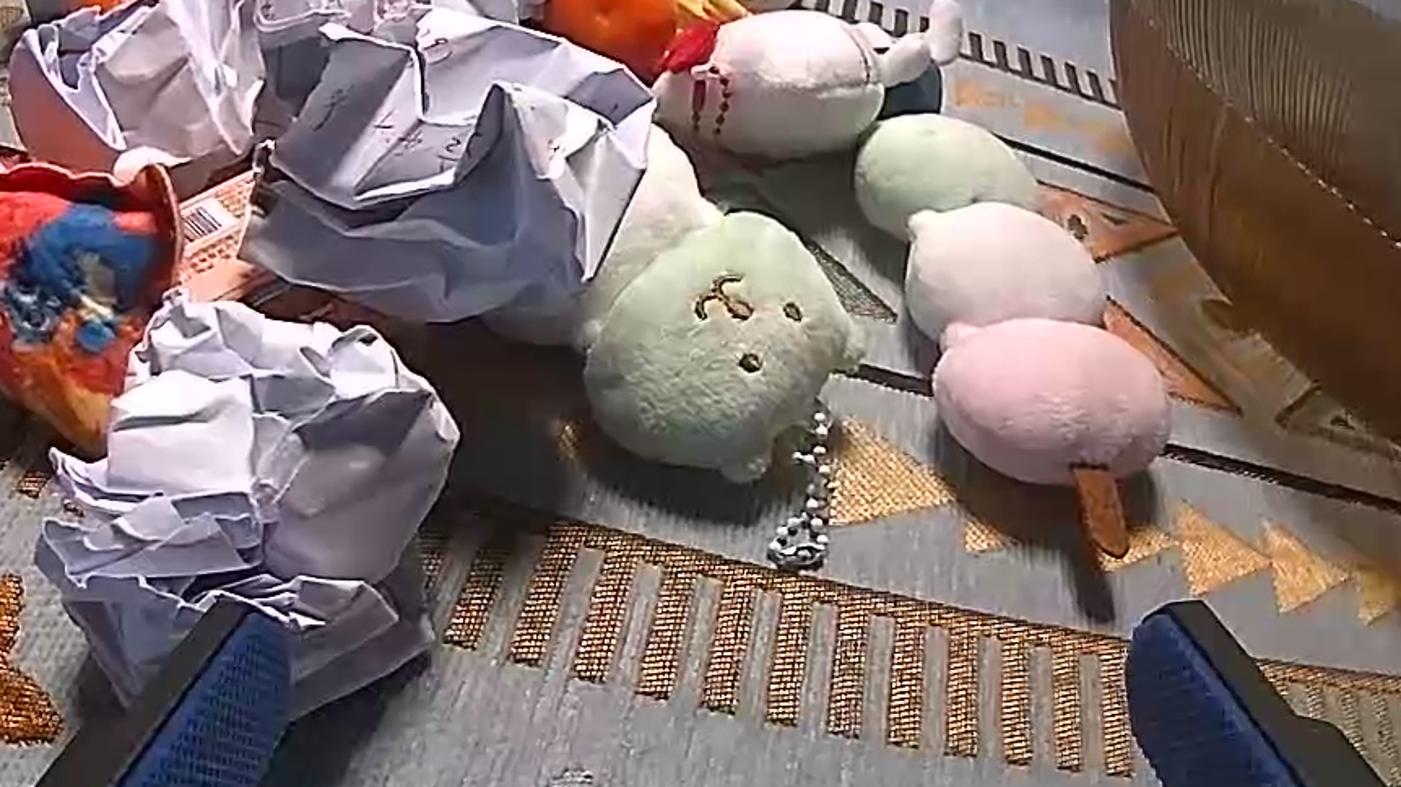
Prompt: In the picture, if the pink plush located at column 1036, row 400 slid a little to the right, would the sideways gap between the pink plush located at column 1036, row 400 and the red plush pouch widen?
Response: Yes.

Prompt: To centre the red plush pouch, which direction would be productive to pan, left or right?
Response: Left.

Prompt: If a zoomed-in crop is centered on the green plush located at column 711, row 355 and I want it on the pink plush located at column 1036, row 400 instead, which way do I slide the crop, left or right?
Response: Right.

